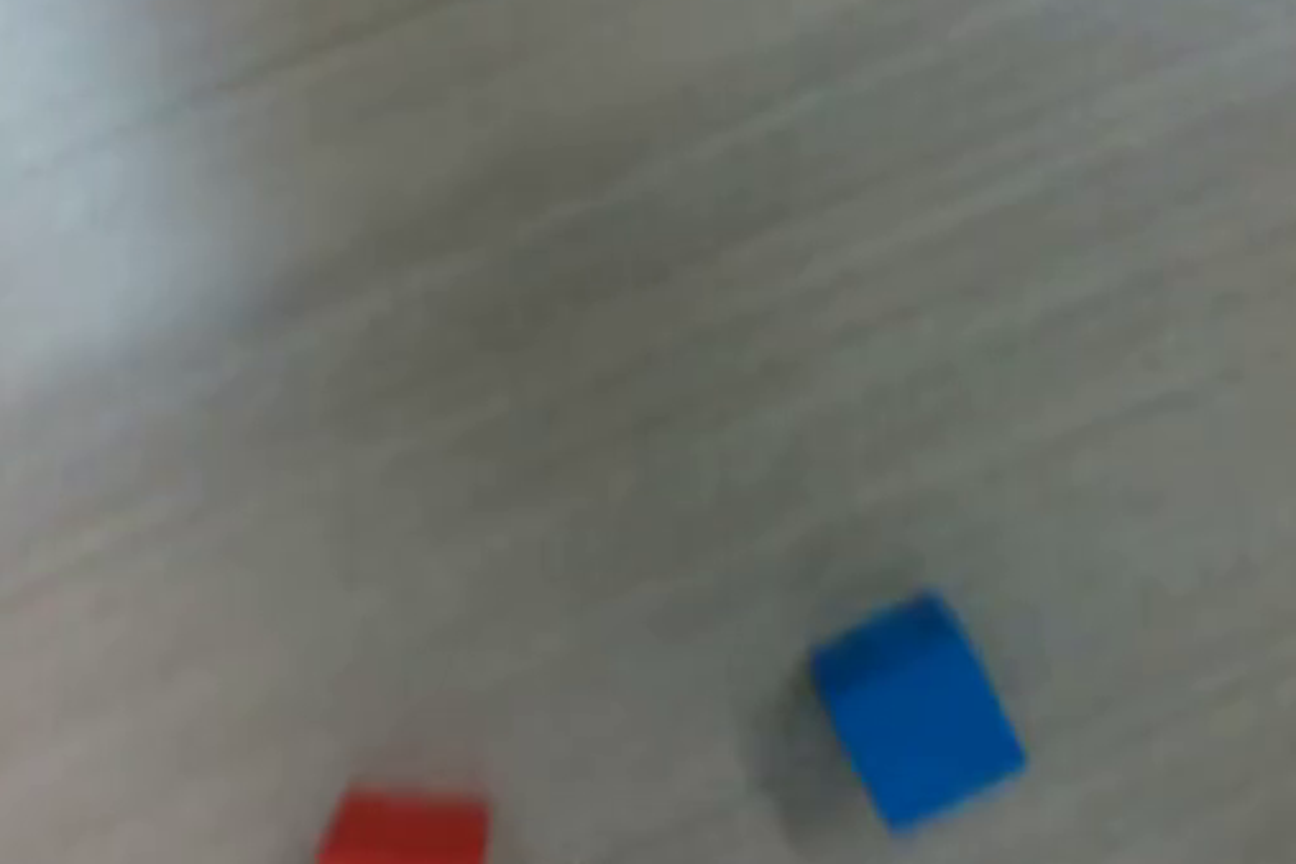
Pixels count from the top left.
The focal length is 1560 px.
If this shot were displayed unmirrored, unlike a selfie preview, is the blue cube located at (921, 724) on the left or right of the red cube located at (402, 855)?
right
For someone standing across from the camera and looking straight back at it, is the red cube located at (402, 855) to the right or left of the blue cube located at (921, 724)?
right
